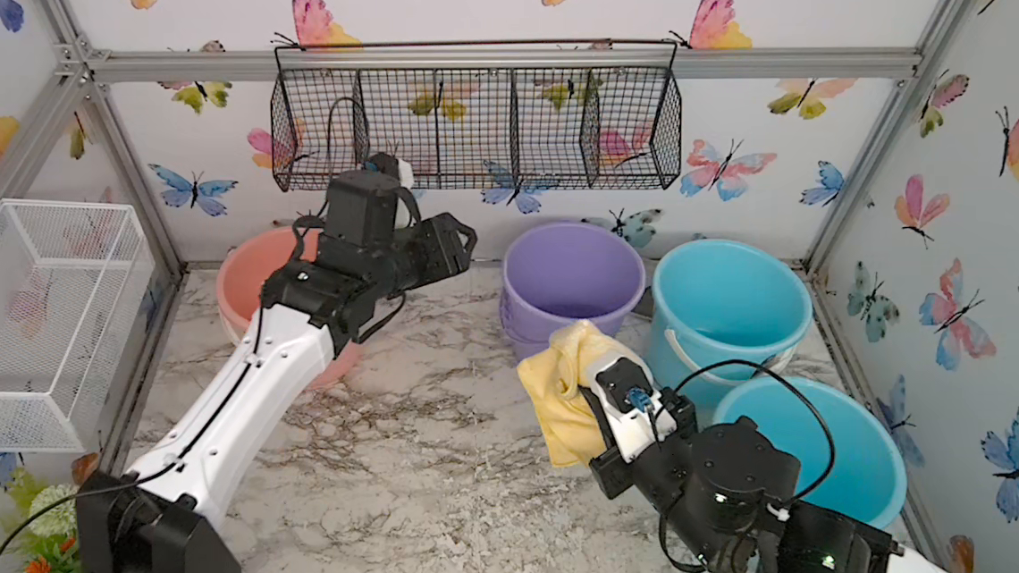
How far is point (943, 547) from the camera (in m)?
0.949
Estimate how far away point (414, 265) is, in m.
0.699
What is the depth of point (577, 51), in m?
0.959
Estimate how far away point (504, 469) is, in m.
0.974
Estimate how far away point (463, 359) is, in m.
1.101
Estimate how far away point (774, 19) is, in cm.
92.7
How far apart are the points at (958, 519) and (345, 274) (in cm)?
92.1
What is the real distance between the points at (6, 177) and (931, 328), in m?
1.232
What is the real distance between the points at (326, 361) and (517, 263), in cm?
48.7
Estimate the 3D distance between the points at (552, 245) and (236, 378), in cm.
61.8
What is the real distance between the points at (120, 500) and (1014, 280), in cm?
98.4
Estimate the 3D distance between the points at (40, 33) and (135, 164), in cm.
23.4
